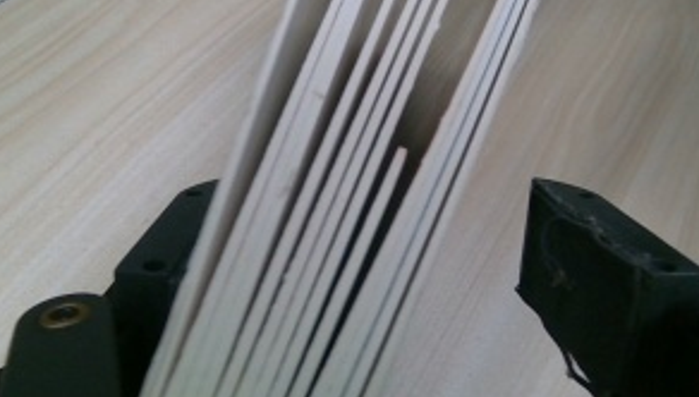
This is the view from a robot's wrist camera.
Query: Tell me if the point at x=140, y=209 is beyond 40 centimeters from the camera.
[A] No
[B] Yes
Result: A
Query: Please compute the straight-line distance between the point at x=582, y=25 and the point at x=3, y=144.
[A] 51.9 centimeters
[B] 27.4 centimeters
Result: B
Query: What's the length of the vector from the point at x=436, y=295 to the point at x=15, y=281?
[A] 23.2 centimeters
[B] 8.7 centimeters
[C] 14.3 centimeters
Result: C
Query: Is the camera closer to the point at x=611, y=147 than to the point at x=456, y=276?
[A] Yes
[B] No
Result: B
